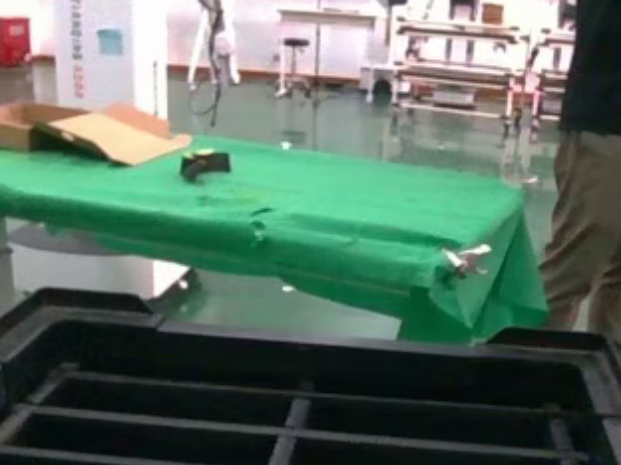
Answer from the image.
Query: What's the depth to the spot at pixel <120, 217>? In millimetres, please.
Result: ~1240 millimetres
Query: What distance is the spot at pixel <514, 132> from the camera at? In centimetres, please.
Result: ~578.6 centimetres
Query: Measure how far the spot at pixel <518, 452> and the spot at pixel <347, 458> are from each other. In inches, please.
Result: ~3.5 inches
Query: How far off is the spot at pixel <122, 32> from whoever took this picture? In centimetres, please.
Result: ~239.3 centimetres
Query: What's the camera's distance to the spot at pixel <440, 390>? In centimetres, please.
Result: ~43.9 centimetres
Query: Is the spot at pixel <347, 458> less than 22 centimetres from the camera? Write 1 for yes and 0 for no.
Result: 0
